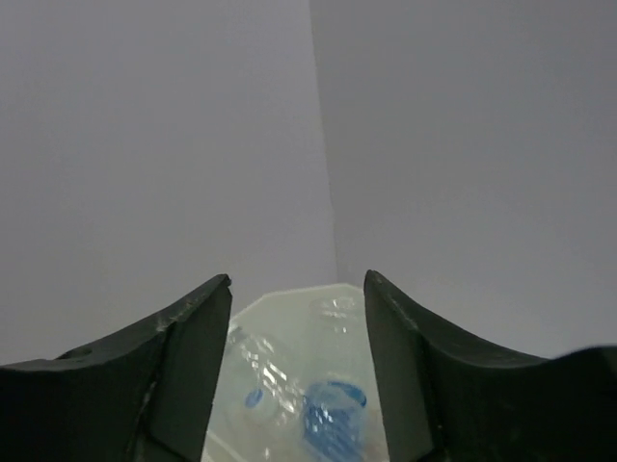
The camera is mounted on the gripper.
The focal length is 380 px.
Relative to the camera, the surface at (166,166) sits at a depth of 0.555 meters.
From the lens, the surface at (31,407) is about 0.049 meters away.
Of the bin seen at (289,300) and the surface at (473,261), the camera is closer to the bin seen at (289,300).
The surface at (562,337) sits 0.484 meters from the camera.
